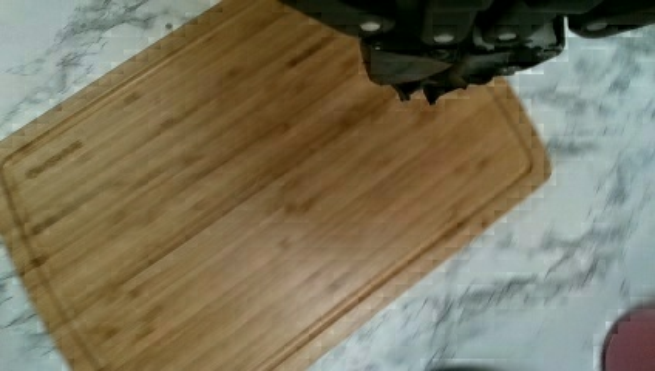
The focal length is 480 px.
**Guess how far point (595, 330) is from the lens. Roughly is fine. Don't use digits.**
forty centimetres

**depth of the cutting board at (255, 209)
Roughly is fine. Don't use digits.**
thirty-nine centimetres

**Between the cutting board at (255, 209) and point (30, 328), what's the distance? Roughly is fine. Don't use digits.**
twenty centimetres

**Work out how far point (30, 328) is from the camera's viewpoint. Roughly is fine. Don't use digits.**
thirty-seven centimetres

**Point (393, 285) is how far from the camera? Roughly is fine. Don't use digits.**
thirty-nine centimetres

**Need depth of point (257, 98) from the camera. Roughly is fine. Don't use digits.**
forty-one centimetres

